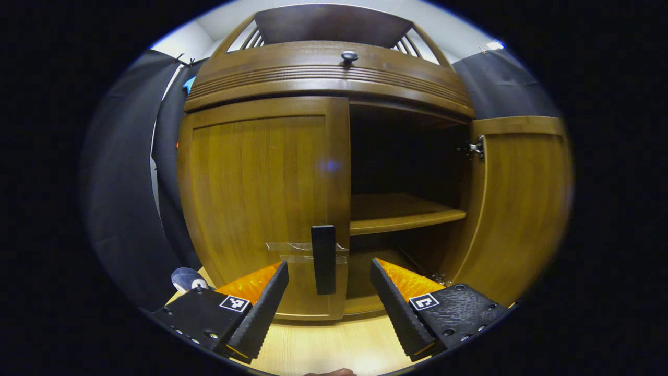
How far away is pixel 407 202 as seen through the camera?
356 millimetres

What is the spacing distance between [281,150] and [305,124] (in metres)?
0.048

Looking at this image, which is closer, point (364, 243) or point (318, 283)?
point (318, 283)

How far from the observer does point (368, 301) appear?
0.322 meters

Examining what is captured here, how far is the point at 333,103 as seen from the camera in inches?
7.55

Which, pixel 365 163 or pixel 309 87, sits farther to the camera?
pixel 365 163

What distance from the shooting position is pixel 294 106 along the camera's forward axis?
0.608ft

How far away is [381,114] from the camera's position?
0.827ft

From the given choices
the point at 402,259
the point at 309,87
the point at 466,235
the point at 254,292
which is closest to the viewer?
the point at 254,292

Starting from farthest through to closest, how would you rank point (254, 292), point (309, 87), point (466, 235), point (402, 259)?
point (402, 259)
point (466, 235)
point (309, 87)
point (254, 292)

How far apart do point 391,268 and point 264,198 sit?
0.174 metres

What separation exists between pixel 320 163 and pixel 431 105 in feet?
0.697

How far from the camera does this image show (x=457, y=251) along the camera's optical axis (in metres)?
0.266

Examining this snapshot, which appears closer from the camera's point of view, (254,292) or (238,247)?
(254,292)

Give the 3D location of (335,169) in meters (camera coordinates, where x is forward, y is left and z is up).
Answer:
(0.211, -0.003, 0.029)

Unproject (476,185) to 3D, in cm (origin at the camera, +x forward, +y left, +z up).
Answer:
(22.8, -26.9, 1.0)

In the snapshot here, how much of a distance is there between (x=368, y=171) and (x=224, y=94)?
17.58 inches

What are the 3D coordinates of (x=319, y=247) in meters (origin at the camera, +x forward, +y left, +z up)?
(0.203, 0.017, -0.084)

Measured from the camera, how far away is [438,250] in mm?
336

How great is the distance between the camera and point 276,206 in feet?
0.686

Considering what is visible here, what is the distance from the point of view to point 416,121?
0.282 metres

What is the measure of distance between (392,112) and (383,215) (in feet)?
0.647

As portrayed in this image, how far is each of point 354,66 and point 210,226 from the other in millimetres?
351
